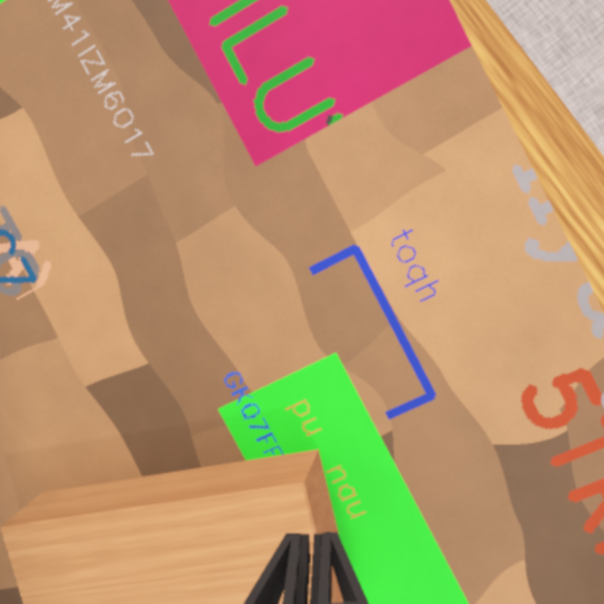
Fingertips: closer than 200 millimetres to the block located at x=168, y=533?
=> Yes.
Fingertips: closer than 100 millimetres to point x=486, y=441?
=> No.
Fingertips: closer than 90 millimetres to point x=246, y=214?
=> No.
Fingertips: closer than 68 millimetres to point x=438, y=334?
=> No.
